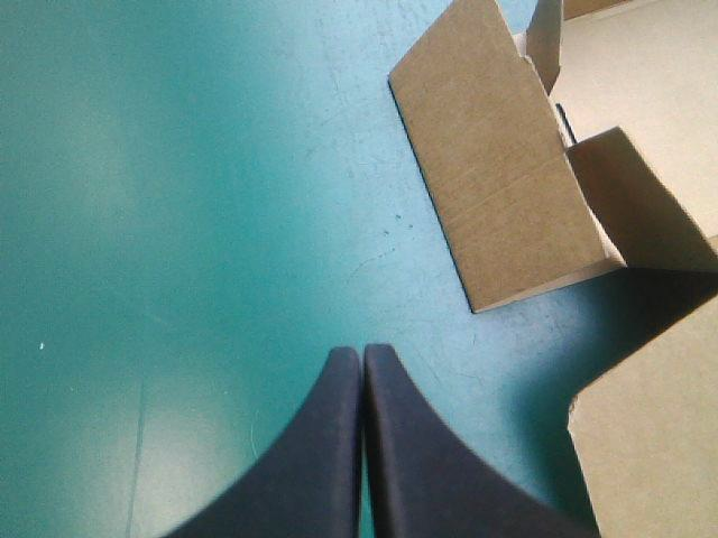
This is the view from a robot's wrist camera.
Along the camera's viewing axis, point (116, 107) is 393 millimeters out.
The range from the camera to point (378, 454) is 82 millimeters.
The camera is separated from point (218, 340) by 353 millimeters.
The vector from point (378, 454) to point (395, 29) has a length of 367 millimeters.
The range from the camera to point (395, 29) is 399 millimeters.
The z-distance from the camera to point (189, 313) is 358 millimeters.
